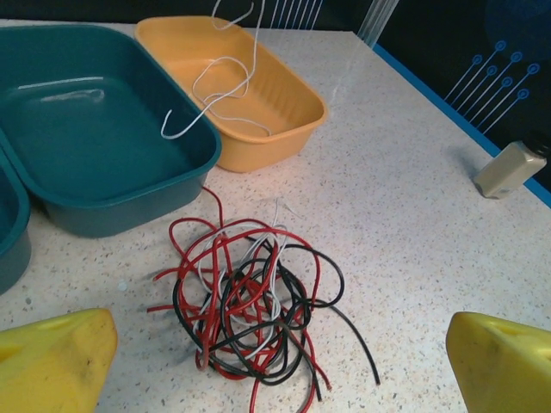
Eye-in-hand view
How should the gripper move sideways to get away from the dark teal bin at <87, 99>: to the left or to the right? Right.
Quick one: in the image, is the dark teal bin at <87, 99> right of the orange tray at <280, 102> or left of it? Left.
Say the robot moves its gripper 59 centimeters forward in the direction it's pointing. Would the fingertips end up past where they'd be level with the orange tray at <280, 102>? Yes.
